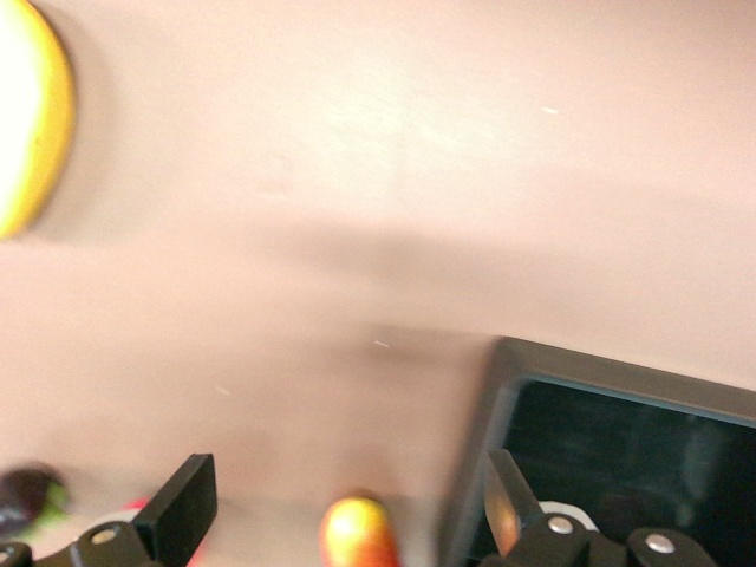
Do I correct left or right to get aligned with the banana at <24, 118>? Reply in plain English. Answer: To line up with the banana at <24, 118>, the gripper must shift left.
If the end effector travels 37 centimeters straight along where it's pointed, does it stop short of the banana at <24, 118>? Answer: No
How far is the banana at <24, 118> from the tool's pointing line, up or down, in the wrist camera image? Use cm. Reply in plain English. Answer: The up/down offset of the banana at <24, 118> from the tool axis, in the end effector's frame, is 17.0 centimeters up.
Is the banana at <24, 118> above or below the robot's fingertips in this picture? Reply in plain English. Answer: The banana at <24, 118> appears above the robot's fingertips in the picture.
